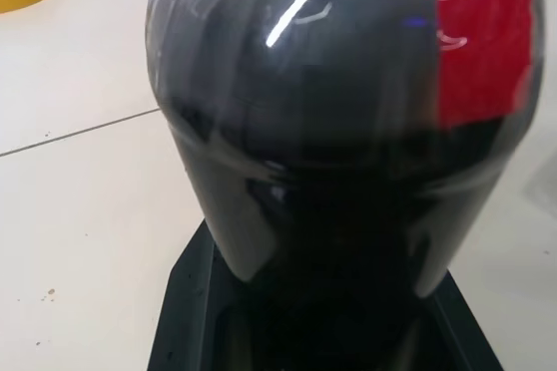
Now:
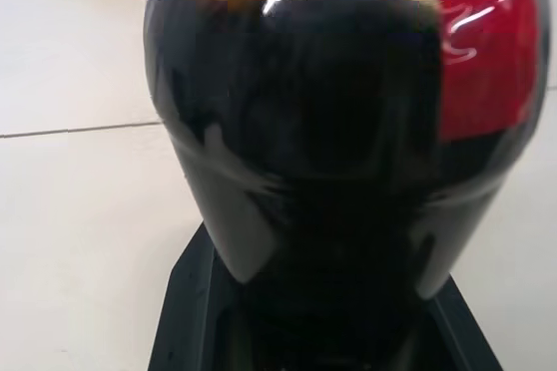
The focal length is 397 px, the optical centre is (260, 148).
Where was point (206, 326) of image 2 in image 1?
on the gripper
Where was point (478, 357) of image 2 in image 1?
on the gripper
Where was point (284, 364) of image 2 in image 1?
on the gripper
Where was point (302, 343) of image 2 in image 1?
on the gripper
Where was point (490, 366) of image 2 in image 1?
on the gripper
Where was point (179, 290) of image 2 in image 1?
on the gripper
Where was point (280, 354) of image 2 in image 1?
on the gripper
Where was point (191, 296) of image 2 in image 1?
on the gripper
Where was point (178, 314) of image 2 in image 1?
on the gripper
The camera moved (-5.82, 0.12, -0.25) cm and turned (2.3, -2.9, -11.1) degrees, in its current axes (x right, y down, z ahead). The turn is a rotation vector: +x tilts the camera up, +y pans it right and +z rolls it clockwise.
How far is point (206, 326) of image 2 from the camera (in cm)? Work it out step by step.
Same point in image 1: it moves with the camera, so can't triangulate
Depth by eye ≈ 5.8 cm
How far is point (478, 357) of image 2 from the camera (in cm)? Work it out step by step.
Same point in image 1: it moves with the camera, so can't triangulate
Depth by eye ≈ 5.9 cm
